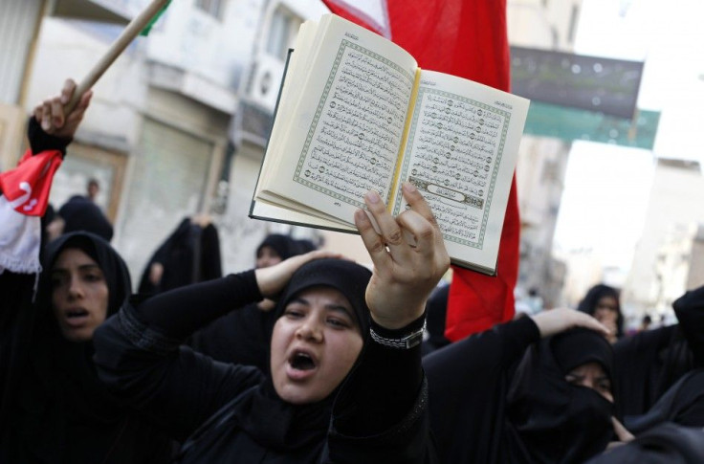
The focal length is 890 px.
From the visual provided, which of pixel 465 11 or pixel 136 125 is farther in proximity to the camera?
pixel 136 125

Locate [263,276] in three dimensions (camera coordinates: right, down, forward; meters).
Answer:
(-0.29, 0.15, 2.93)

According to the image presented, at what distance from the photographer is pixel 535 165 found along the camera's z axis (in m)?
34.3

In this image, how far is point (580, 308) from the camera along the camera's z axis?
22.8 ft

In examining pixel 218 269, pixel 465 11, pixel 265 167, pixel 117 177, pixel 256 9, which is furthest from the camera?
pixel 256 9

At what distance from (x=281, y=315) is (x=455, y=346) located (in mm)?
601

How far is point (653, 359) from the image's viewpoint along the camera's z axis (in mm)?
4160

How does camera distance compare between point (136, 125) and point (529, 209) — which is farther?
point (529, 209)

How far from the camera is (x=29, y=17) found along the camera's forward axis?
9.26 metres

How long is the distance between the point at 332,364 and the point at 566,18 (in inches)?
1360

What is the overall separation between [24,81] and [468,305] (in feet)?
26.2

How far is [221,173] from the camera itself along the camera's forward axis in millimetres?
15727

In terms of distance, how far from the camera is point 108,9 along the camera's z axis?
9.69 meters

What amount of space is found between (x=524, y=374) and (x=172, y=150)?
11.9 meters

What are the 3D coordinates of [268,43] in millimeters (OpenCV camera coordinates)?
(-1553, -3497, 16469)

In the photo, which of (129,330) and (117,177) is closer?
(129,330)

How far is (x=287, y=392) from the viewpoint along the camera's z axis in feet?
8.23

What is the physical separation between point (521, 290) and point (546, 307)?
7224 millimetres

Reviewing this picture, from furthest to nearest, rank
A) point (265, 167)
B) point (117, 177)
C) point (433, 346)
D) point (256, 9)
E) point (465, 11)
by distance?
point (256, 9) → point (117, 177) → point (433, 346) → point (465, 11) → point (265, 167)

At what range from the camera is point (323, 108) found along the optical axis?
64.5 inches

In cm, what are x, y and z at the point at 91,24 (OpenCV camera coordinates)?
(-347, -276, 1181)

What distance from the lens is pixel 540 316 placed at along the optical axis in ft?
10.2

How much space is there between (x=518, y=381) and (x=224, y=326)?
163 cm
